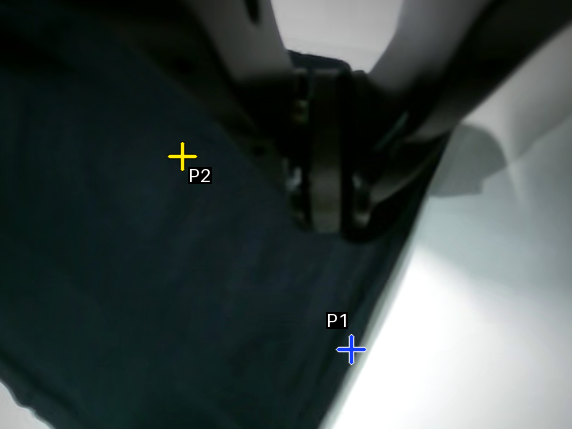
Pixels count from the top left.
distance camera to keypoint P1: 0.200 metres
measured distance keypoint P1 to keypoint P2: 0.143 metres
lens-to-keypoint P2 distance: 0.222 metres
